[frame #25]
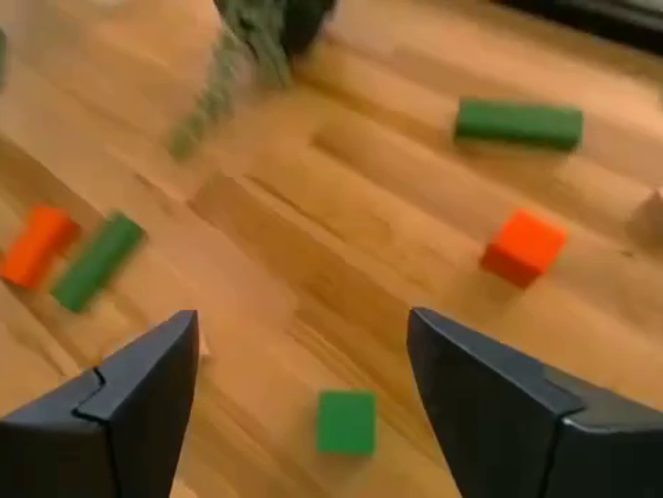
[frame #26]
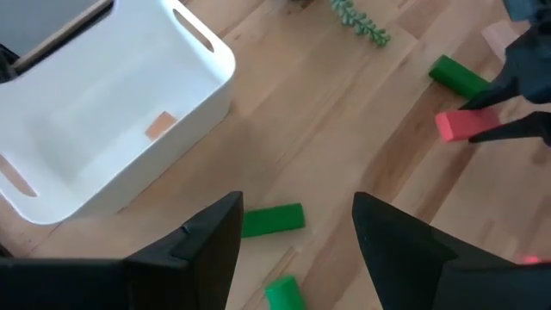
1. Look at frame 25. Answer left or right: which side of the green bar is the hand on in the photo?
Right
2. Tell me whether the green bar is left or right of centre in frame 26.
Right
